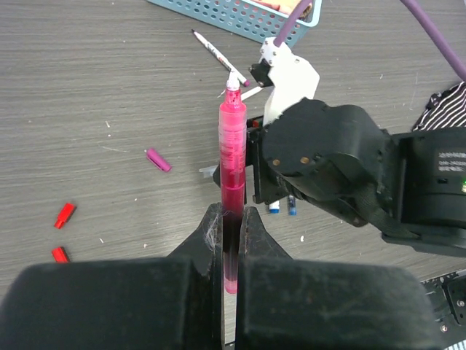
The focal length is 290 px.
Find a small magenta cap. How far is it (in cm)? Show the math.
Location: (154, 157)
Edge pixels: (147, 150), (169, 171)
Size in the image = √((169 − 147)² + (171 − 150)²) = 30 px
Physical size ≈ 4.4 cm
Distance from the camera = focal length × physical size ÷ size in the image = 290 × 4.4 ÷ 30 = 42.5 cm
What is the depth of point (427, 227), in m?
0.184
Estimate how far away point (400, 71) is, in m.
0.594
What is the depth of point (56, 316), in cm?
3.1
